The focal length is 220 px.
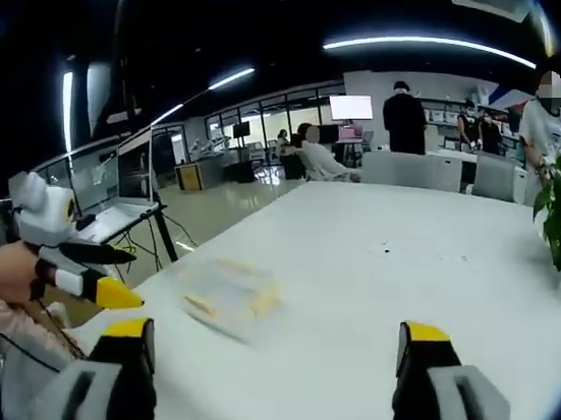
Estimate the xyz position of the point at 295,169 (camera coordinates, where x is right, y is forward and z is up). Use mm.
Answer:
(306, 4235, 813)

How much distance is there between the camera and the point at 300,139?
2.137 metres

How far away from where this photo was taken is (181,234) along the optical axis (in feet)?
8.226

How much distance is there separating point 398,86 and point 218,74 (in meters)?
3.608

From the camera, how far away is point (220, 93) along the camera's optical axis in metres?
5.015

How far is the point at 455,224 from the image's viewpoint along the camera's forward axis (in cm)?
51.1

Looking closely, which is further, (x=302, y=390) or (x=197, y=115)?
(x=197, y=115)

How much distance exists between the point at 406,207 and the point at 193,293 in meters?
0.724

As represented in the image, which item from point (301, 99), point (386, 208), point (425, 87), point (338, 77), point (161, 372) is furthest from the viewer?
point (301, 99)

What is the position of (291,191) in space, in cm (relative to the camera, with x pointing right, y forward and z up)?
(5.4, 103.1, 8.8)

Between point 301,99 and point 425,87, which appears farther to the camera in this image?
point 301,99

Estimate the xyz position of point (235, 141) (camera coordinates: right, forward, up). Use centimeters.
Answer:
(-111.5, 514.0, 172.4)

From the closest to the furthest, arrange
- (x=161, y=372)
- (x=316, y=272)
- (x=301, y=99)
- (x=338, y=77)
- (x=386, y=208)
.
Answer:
(x=161, y=372), (x=316, y=272), (x=386, y=208), (x=338, y=77), (x=301, y=99)

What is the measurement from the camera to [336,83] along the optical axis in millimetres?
4256

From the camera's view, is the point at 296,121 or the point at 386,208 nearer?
the point at 386,208

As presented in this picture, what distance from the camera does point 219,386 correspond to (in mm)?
208

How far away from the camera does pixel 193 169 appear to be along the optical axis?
4.553m

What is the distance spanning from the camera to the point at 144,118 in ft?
15.344

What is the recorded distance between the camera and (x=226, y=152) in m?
4.978

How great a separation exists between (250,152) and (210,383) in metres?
5.145

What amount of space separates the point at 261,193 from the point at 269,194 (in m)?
0.192

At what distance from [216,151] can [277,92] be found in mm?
2174

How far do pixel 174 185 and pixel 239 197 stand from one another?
2.842 meters
